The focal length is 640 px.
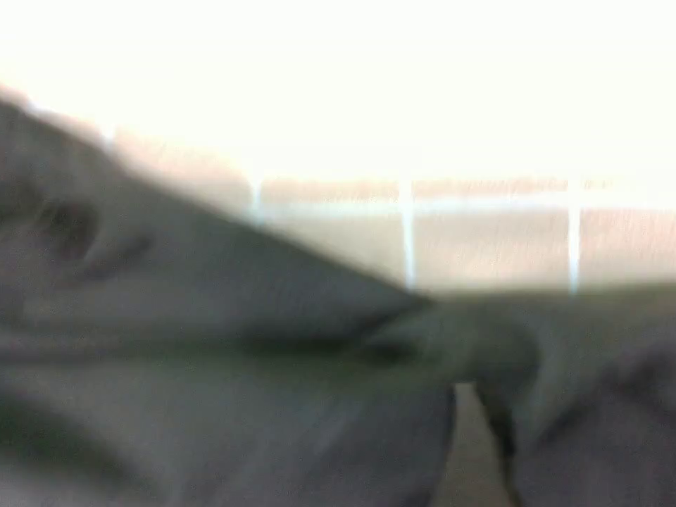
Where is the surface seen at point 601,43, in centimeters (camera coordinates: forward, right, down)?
(17.0, 7.0, -5.6)

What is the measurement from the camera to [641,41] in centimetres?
16.7

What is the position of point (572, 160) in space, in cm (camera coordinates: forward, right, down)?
(17.7, 6.5, -2.6)

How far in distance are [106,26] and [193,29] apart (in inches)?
1.14

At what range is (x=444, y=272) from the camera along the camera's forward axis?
190 mm

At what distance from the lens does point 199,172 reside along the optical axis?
20.2 centimetres

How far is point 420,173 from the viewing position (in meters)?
0.187

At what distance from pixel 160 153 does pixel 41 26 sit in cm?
5.4

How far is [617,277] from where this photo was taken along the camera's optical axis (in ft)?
0.588

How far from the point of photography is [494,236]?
18.6 centimetres

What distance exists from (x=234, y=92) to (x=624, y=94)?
0.112 metres

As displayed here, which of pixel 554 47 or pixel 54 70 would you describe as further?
pixel 54 70

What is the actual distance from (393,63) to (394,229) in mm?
48

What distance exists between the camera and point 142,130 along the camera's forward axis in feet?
0.672

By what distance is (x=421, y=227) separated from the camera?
0.190 metres

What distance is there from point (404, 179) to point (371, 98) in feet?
0.082

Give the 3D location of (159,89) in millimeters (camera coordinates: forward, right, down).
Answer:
(202, -55, -51)

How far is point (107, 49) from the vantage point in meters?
0.203

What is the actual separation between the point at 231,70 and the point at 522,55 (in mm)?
85
